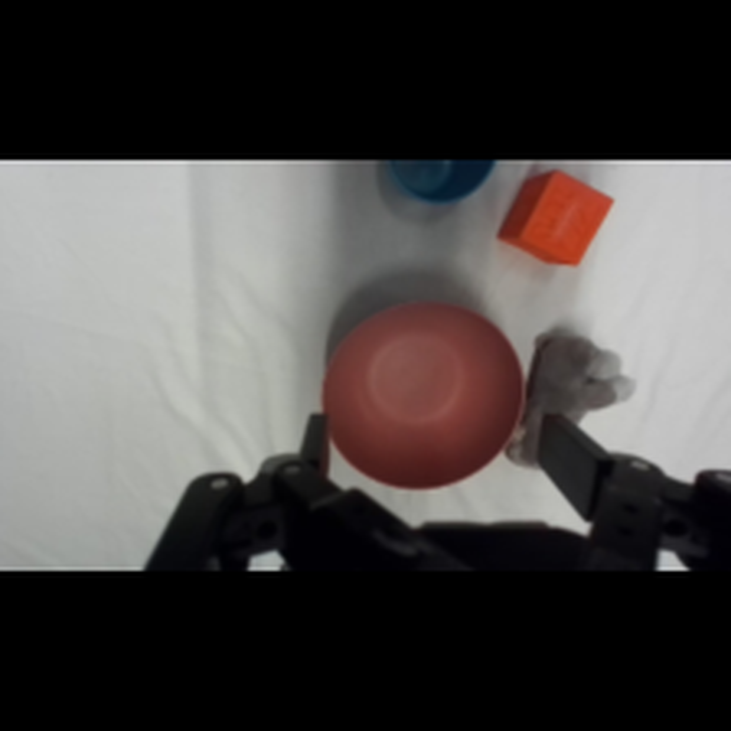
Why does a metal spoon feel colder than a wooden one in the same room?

Metal conducts heat away from your hand faster than wood does.

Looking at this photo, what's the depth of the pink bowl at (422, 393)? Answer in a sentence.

In this image, the depth of the pink bowl at (422, 393) is roughly 40.3 cm.

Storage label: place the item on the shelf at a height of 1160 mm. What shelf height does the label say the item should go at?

1160 mm

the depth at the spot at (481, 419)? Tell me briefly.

The spot at (481, 419) is at a depth of 38.5 cm.

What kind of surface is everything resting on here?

Everything is resting on a white, slightly wrinkled cloth.

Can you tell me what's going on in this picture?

A black two-fingered gripper is reaching over a reddish-pink bowl, with a soft grey toy beside it. An orange block and a partly visible blue container sit farther away on a white cloth.

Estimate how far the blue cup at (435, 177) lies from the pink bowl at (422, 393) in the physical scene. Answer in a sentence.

The vector from the pink bowl at (422, 393) to the blue cup at (435, 177) has a length of 20.1 cm.

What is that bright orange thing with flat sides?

An orange cube-shaped block

